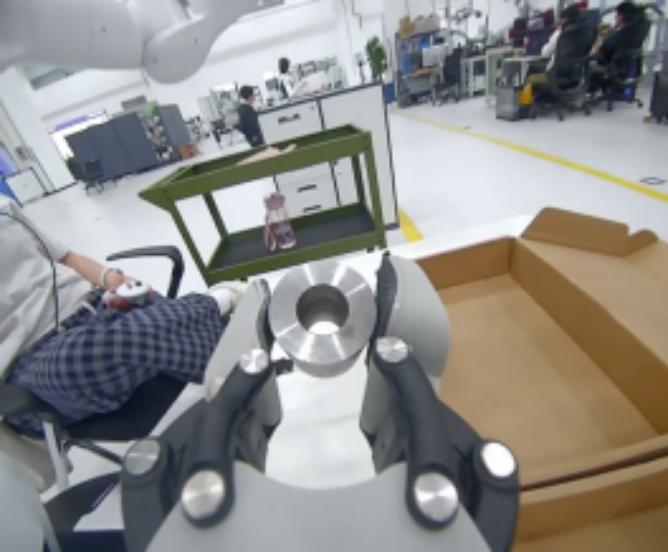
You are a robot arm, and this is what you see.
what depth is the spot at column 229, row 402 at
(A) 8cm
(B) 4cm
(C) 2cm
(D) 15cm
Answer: (A)
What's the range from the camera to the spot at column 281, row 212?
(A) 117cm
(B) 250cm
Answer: (A)
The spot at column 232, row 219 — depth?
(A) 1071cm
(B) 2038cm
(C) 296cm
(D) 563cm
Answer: (C)
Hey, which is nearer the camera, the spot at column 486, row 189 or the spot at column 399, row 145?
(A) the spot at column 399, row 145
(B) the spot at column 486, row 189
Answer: (B)
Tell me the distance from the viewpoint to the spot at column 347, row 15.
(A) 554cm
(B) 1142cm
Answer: (A)
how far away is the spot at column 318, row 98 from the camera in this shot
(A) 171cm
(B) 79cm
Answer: (A)
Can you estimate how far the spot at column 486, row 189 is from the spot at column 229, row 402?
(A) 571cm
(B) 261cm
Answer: (B)
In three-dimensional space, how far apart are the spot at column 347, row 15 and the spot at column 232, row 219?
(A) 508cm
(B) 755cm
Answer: (A)
